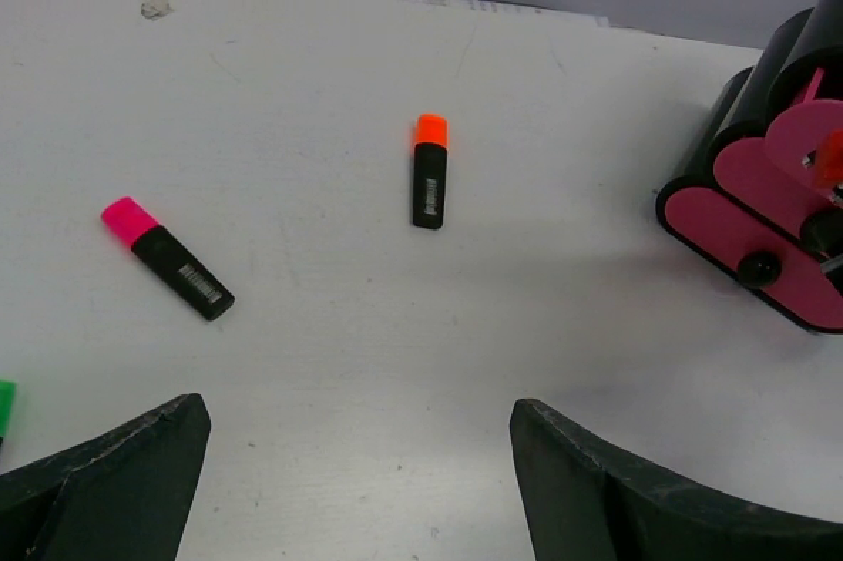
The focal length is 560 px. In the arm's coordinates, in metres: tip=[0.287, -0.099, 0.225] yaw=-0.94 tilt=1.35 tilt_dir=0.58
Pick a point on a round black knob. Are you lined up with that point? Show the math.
Round black knob: at (759, 269)
Spot straight below the gripper: (288, 527)
Gap right in the image ≈ 0.354 m
Gap up in the image ≈ 0.202 m
Image right, in the arm's axes = (cos(yaw), sin(yaw)) = (cos(-0.94), sin(-0.94)) = (0.590, -0.808)
Image up, in the arm's axes = (-sin(yaw), cos(yaw)) = (0.808, 0.590)
Move = gap right × image right + gap up × image up = 0.354 × (0.590, -0.808) + 0.202 × (0.808, 0.590) = (0.372, -0.167) m
Goal = tip + move = (0.287, -0.099) + (0.372, -0.167) = (0.659, -0.266) m
Distance to move = √(0.372² + (-0.167)²) = 0.408 m
Lined up (within 0.02 m)? 0.408 ≥ 0.02, so no
